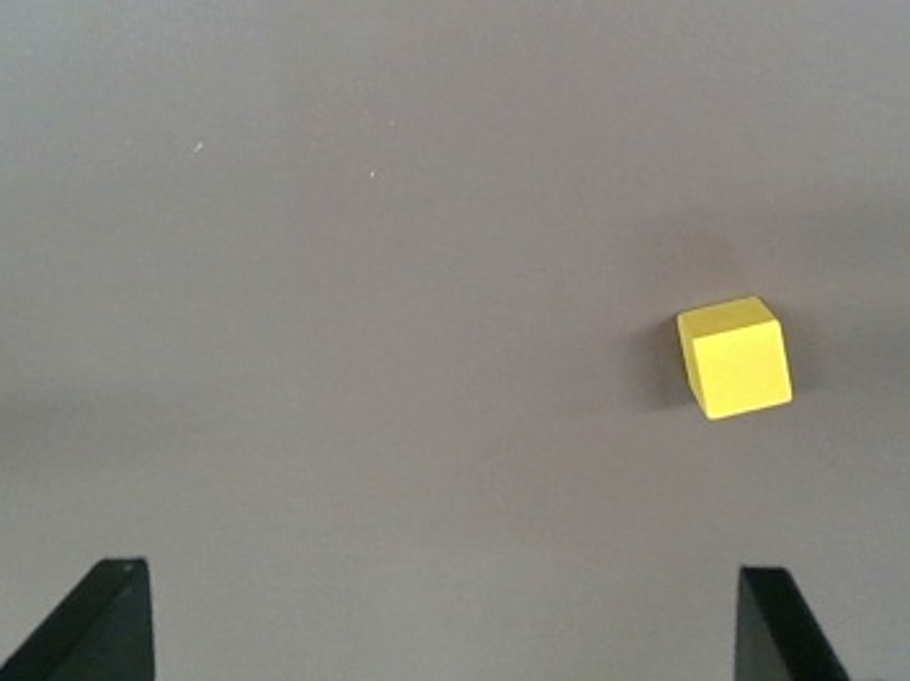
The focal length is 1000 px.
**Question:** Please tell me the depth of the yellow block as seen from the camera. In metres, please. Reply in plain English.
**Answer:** The camera is 0.549 m from the yellow block.

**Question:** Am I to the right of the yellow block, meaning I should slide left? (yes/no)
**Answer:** No.

